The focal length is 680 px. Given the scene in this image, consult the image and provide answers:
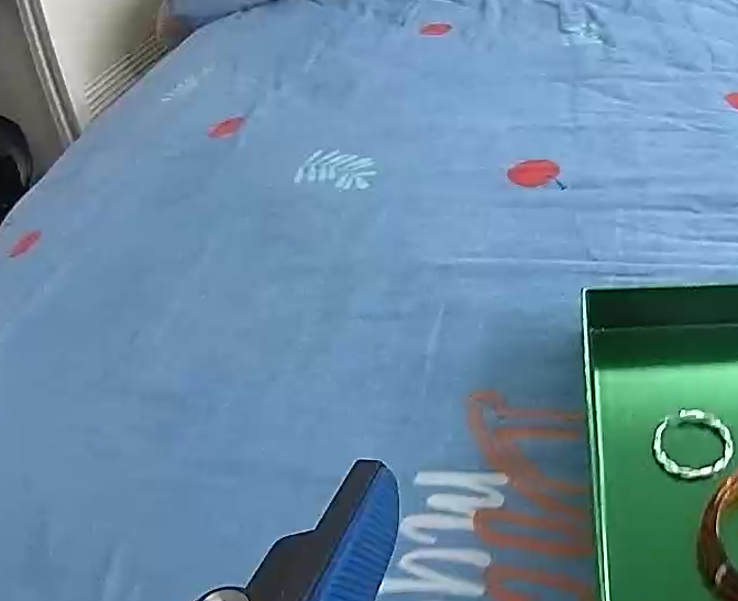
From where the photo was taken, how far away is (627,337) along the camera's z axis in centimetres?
37.3

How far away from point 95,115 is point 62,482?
3.744ft

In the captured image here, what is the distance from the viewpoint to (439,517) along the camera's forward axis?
32.2 cm

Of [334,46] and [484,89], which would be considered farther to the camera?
[334,46]

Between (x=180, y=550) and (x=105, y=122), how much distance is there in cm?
75.2

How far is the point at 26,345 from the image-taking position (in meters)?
0.540

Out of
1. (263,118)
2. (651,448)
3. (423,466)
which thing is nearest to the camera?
(651,448)

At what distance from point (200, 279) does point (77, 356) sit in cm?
11.9

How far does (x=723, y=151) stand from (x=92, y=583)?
1.881 ft

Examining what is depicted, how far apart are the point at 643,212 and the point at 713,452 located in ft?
0.730

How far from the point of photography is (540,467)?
0.327 m

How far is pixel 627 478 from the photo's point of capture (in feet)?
1.009

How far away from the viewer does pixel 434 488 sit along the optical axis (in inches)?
13.20

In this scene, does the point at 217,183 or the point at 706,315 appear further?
the point at 217,183

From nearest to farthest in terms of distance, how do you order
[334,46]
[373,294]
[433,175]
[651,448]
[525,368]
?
[651,448] → [525,368] → [373,294] → [433,175] → [334,46]

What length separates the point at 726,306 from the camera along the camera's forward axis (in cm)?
35.2

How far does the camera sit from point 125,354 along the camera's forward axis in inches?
19.23

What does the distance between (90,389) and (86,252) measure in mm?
206

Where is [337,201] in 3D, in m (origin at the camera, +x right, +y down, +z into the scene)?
(-0.029, -0.082, 0.571)

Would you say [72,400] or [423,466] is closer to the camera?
[423,466]

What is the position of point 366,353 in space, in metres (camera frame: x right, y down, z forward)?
(-0.002, 0.033, 0.423)

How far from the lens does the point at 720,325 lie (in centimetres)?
35.9

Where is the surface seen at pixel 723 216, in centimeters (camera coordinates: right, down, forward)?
(25.9, -6.4, 44.9)
